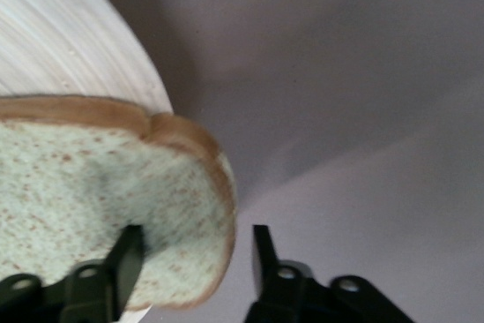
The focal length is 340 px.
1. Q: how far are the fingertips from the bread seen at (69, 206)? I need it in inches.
2.4 in.
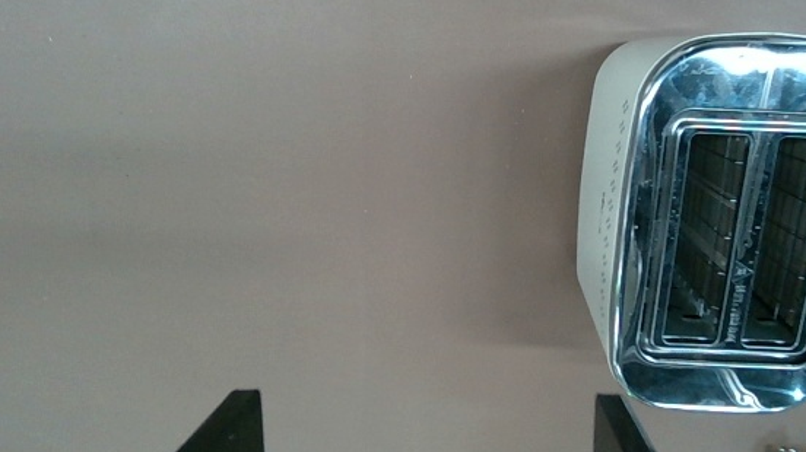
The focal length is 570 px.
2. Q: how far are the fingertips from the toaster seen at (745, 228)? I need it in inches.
10.4 in.
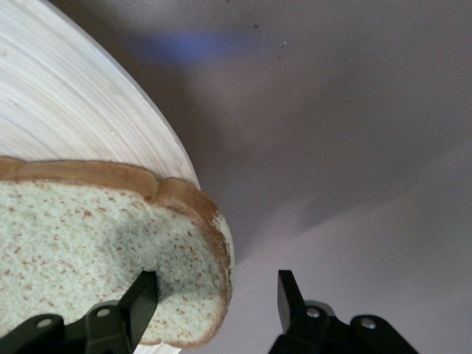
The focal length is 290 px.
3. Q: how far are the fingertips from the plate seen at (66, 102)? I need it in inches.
4.7 in.
